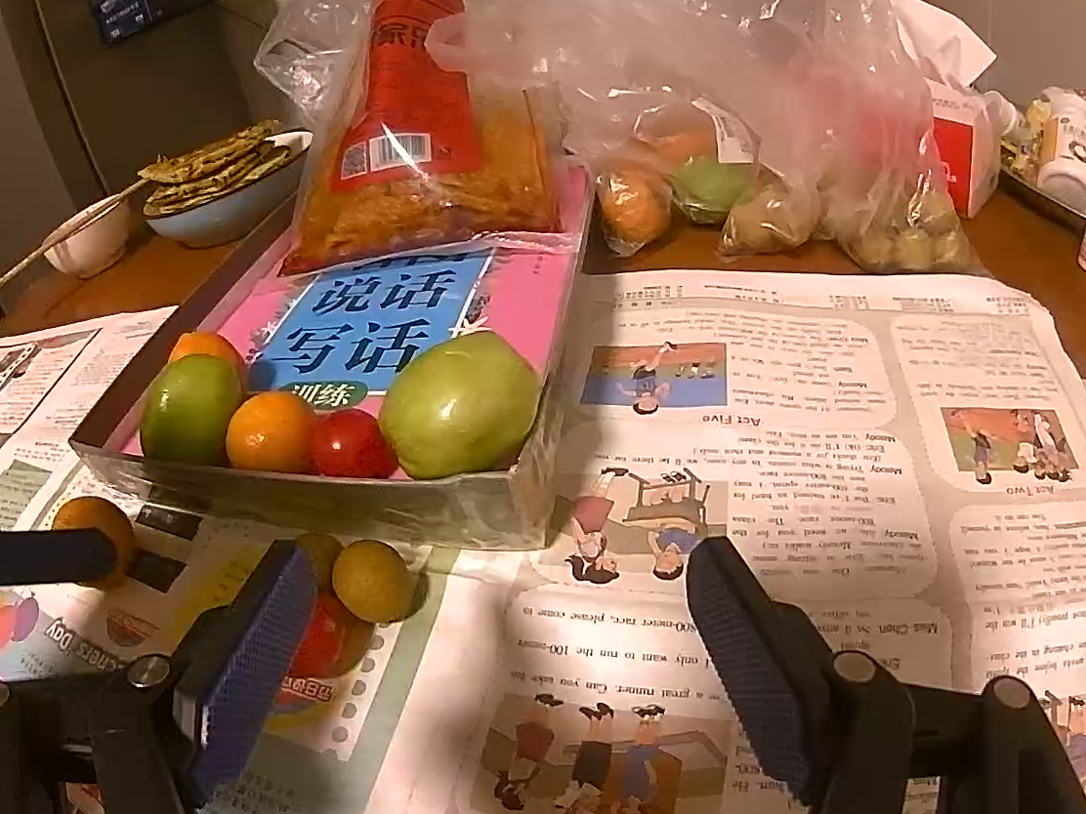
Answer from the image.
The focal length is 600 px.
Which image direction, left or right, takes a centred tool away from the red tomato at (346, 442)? right
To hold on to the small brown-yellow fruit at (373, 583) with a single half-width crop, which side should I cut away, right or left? right
